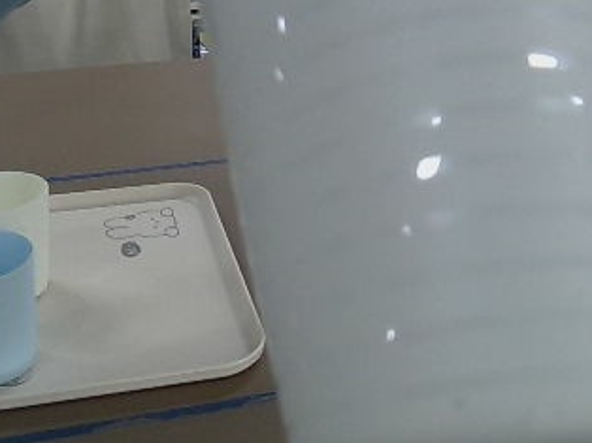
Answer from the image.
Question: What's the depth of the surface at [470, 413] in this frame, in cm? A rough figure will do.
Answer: 14cm

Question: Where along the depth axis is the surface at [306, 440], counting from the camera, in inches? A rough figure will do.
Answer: 6in

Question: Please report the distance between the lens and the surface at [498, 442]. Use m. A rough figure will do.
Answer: 0.14m

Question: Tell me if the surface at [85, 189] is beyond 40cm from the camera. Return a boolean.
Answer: true

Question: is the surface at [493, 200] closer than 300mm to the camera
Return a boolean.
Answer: true

